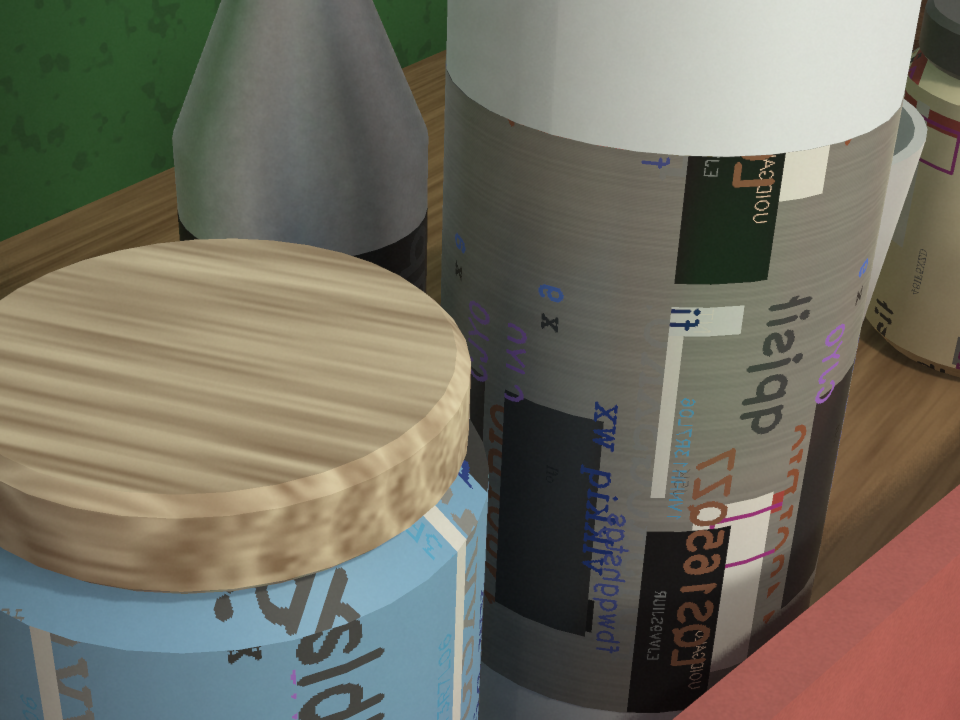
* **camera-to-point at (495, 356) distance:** 25 centimetres
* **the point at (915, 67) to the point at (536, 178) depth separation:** 21 centimetres
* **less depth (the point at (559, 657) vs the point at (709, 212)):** The point at (709, 212)
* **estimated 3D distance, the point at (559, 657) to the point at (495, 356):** 6 centimetres
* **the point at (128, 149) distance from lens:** 55 centimetres
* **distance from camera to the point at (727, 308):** 23 centimetres
